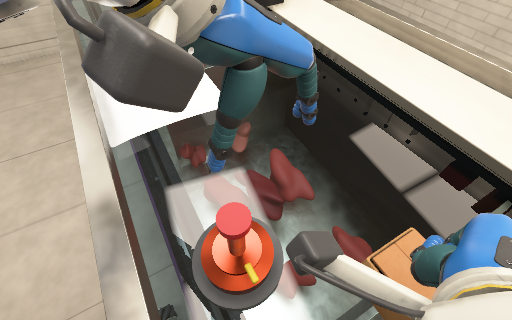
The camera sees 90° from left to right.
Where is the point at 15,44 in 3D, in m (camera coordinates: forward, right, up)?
(2.385, -2.261, 1.086)

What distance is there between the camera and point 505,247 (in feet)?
0.49

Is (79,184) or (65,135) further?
(65,135)

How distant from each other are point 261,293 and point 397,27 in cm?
103.4

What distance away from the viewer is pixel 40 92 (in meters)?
2.17

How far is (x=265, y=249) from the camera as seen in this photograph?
1.299 ft

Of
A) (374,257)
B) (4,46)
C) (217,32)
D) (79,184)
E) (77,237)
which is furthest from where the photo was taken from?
(4,46)

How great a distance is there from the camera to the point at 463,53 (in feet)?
2.62

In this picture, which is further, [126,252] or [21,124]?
[21,124]

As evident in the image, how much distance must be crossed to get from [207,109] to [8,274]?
56.49 inches

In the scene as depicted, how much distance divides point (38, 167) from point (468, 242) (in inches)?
85.66

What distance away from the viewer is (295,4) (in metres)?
1.11

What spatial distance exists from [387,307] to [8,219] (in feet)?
6.53

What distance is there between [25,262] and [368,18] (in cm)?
198.3

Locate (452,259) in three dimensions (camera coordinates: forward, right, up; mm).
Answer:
(156, 121, -61)

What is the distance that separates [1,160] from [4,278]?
34.62 inches

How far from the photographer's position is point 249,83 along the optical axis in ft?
0.55

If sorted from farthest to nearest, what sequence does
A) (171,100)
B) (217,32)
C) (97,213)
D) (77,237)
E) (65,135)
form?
(65,135), (77,237), (97,213), (217,32), (171,100)

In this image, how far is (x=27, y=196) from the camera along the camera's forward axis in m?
1.53

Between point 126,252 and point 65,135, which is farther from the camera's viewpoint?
point 65,135

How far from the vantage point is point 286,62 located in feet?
0.59

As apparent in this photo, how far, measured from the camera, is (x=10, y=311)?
3.788 ft

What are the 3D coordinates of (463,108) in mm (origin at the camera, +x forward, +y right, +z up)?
(676, 553, 137)
